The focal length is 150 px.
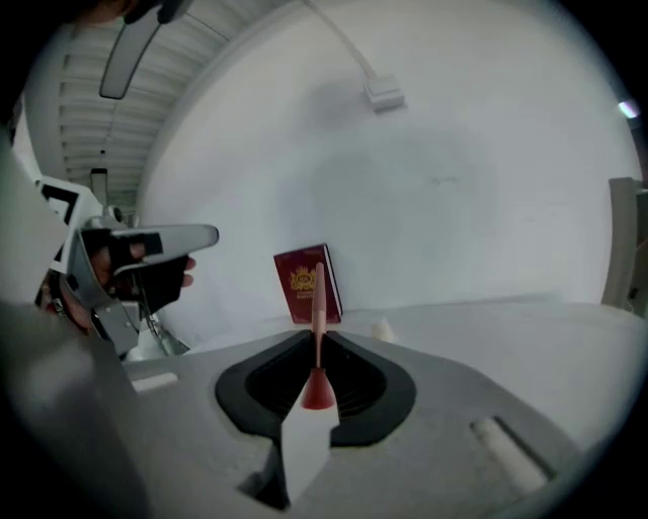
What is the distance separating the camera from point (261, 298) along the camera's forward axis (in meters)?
0.572

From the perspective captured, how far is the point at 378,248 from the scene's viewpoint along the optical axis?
374 mm

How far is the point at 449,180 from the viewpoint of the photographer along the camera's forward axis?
0.893 ft

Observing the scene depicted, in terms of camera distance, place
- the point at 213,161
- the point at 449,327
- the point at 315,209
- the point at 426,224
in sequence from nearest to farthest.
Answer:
the point at 449,327 → the point at 426,224 → the point at 315,209 → the point at 213,161

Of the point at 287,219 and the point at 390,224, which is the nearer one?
the point at 390,224

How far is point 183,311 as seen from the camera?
1054 millimetres

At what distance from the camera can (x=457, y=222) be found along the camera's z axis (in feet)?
0.939

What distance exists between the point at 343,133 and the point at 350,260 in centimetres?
34.1

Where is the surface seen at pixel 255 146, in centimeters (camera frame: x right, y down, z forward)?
(-22.7, -38.0, 43.8)

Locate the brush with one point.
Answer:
[319,305]

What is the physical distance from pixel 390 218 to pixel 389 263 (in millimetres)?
112

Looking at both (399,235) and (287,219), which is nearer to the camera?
(399,235)

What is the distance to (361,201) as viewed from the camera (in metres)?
0.362

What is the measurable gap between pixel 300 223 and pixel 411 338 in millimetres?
404

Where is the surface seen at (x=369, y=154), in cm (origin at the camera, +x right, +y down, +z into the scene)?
(11.9, -25.2, 32.8)

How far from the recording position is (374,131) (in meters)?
0.307

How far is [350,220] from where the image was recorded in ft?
1.262

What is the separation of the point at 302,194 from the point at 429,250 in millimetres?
370
